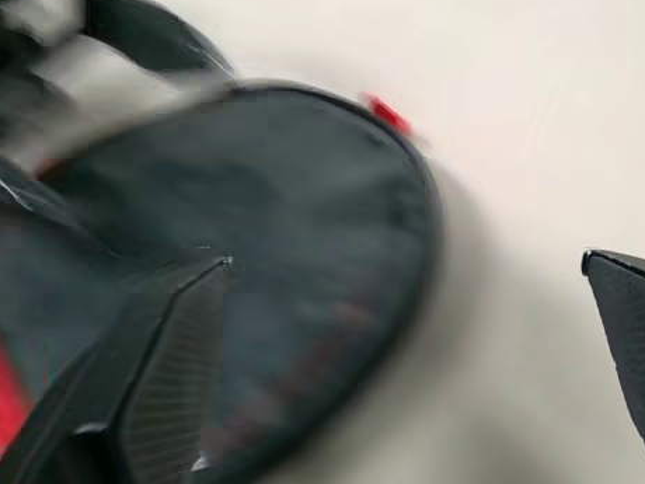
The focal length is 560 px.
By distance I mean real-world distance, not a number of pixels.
Between point (271,428) and point (326,321), what's the distance?

3.4 cm

Point (275,352) to point (641,372), how far?

10.0 cm

Give the 3D distance separating point (311,140) and point (368,361).

10.2 cm

Estimate how far from the lens point (368,361) is.

16.1 cm

Say which is nearer to the lens: point (641,372) or point (326,321).

point (641,372)

